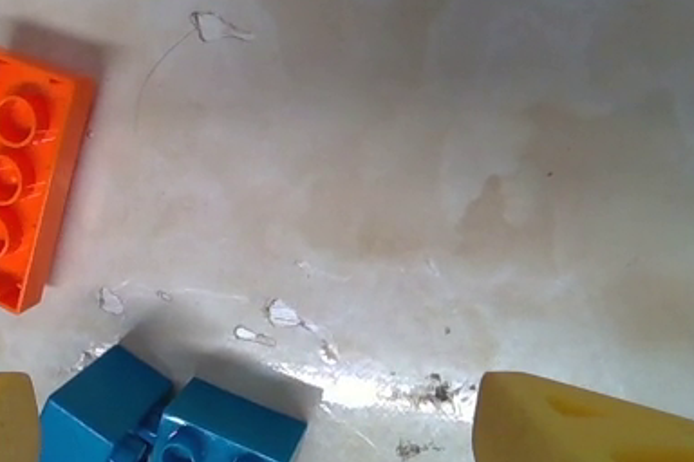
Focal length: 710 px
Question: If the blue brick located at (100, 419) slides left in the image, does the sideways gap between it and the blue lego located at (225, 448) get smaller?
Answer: no

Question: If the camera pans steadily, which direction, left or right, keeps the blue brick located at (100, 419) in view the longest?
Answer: left

